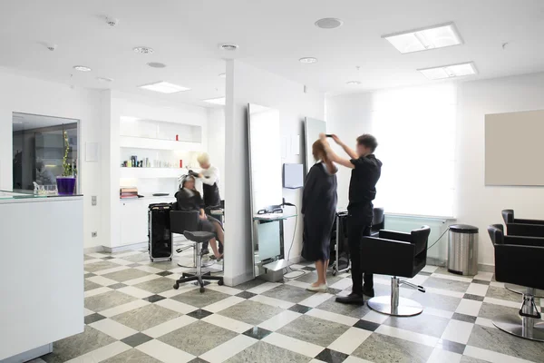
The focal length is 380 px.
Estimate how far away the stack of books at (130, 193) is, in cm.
662.9
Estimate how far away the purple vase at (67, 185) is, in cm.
293.2
